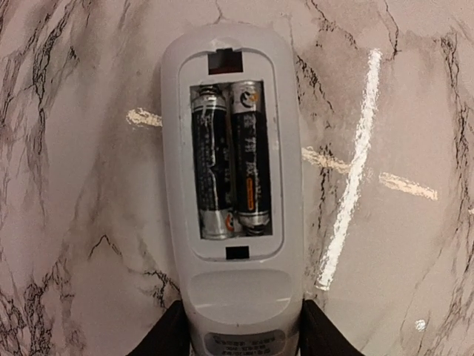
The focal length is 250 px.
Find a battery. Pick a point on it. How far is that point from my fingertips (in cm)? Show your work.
Where the fingertips would meet: pixel (244, 313), depth: about 9.3 cm
Battery: pixel (211, 147), depth: about 7.0 cm
Forward = object depth - fingertip depth = 7.0 - 9.3 = -2.3 cm
Right of the fingertips: about -1.0 cm
Down from the fingertips: about -6.3 cm
Straight-line distance = sqrt(forward^2 + right^2 + down^2) = sqrt((-2.3)^2 + (-1.0)^2 + (-6.3)^2) = 6.8 cm
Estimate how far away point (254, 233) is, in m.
0.072
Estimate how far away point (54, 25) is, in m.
0.083
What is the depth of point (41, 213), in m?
0.092
